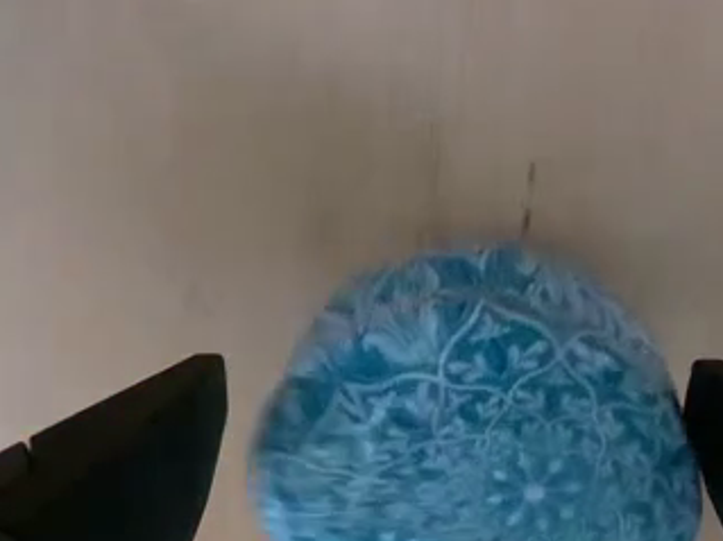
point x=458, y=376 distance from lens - 0.09 meters
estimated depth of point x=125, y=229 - 0.14 meters
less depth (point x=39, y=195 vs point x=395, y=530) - point x=395, y=530
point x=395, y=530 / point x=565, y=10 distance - 0.08 meters
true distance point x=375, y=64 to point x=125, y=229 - 0.06 meters
